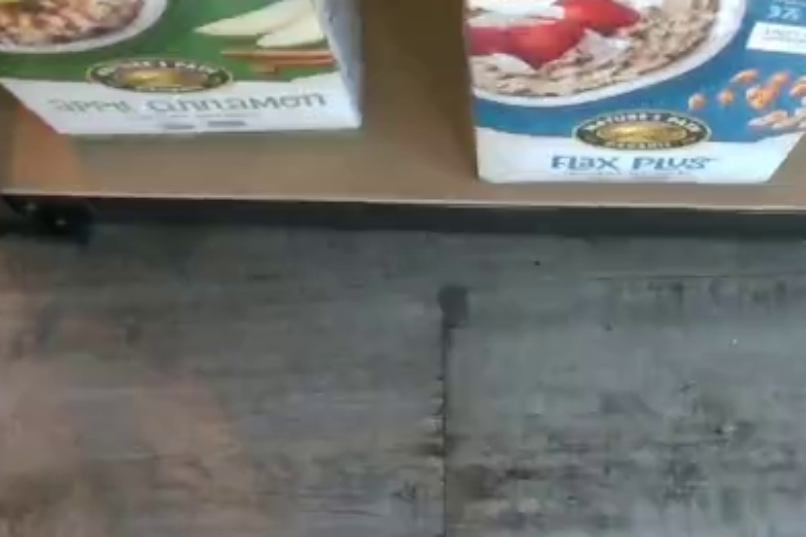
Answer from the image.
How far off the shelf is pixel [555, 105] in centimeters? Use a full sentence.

Measured up from the shelf, pixel [555, 105] is at 11 centimetres.

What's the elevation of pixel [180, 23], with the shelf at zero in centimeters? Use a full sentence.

Pixel [180, 23] is 13 centimetres above the shelf.

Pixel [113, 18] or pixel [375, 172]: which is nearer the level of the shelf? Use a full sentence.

The one that's lower is pixel [375, 172].

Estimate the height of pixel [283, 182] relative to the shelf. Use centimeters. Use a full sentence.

Pixel [283, 182] is 0 centimetres above the shelf.

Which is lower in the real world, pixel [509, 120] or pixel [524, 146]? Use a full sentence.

Of pixel [509, 120] and pixel [524, 146], pixel [524, 146] is lower.

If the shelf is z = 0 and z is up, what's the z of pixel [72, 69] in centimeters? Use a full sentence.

Relative to the shelf, the height of pixel [72, 69] is 9 centimetres.

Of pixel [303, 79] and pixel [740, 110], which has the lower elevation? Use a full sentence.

Of pixel [303, 79] and pixel [740, 110], pixel [303, 79] is lower.

